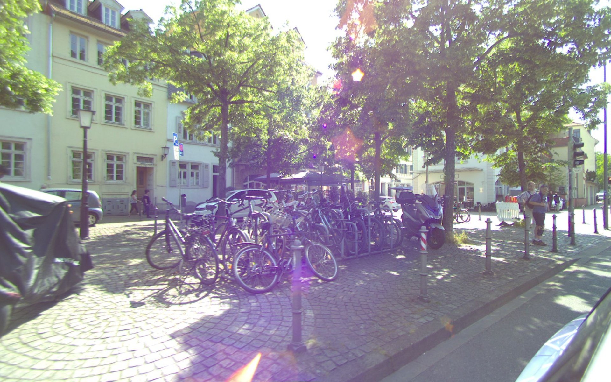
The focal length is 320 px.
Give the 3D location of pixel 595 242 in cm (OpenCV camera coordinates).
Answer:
(850, 154, 913)

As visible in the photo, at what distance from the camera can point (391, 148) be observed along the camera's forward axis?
1571 cm

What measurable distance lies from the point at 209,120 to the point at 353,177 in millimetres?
16155

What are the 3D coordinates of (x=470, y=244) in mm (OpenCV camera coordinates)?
(4229, 1374, 7892)

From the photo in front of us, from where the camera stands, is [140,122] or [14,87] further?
[140,122]

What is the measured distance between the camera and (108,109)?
19285mm

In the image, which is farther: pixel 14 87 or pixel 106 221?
pixel 106 221

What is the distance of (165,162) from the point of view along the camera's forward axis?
21836 millimetres

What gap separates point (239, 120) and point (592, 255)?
35.2ft

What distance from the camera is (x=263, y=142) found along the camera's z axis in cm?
2190

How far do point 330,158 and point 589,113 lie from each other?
13.2 metres

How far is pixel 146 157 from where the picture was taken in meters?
21.6

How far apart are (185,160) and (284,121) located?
15.7 m

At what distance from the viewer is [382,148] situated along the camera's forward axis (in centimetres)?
1817

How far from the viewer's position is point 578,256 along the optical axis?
690 cm

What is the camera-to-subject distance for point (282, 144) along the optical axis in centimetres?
1814

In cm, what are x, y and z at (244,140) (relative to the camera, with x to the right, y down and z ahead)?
(-397, -314, 2188)

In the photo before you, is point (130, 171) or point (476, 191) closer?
point (130, 171)

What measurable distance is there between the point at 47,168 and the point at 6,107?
9.97 metres

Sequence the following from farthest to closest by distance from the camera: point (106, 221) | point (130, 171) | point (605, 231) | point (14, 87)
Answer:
1. point (130, 171)
2. point (106, 221)
3. point (605, 231)
4. point (14, 87)

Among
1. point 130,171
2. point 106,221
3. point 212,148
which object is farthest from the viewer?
point 212,148

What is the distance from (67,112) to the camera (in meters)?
21.7

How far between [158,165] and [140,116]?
3.24 meters
